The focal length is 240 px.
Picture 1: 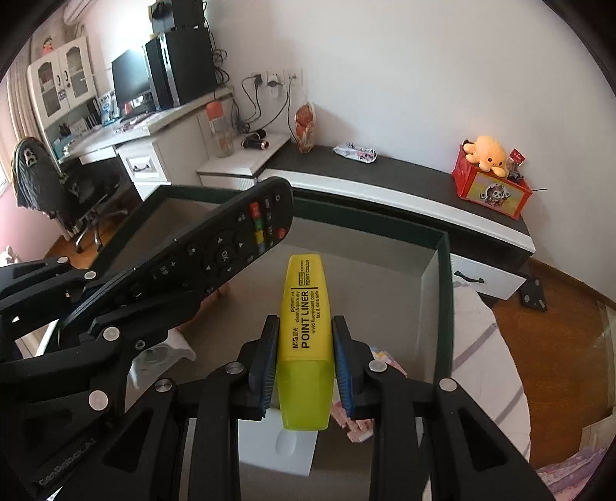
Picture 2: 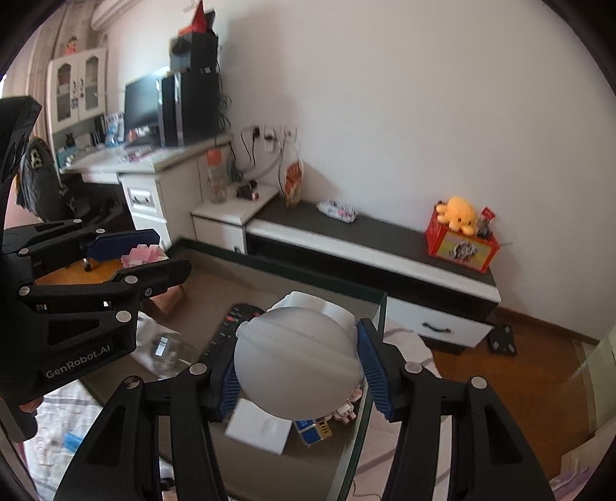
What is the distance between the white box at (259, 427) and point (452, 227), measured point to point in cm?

Just about 97.1 cm.

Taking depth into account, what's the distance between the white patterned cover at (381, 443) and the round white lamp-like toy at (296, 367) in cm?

I'd say 17.6 cm.

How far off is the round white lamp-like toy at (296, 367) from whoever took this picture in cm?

Somewhere near 8.0 cm.

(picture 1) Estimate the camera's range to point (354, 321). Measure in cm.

About 17.2 cm from the camera.

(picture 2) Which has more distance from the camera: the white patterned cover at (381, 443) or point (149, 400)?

The white patterned cover at (381, 443), by depth.

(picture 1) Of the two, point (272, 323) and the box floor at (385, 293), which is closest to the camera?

It's point (272, 323).

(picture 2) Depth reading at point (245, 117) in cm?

Its depth is about 103.6 cm.

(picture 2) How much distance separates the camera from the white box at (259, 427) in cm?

Roughly 15.9 cm.

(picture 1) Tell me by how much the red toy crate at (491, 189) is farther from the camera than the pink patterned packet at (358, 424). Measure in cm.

by 56.8 cm

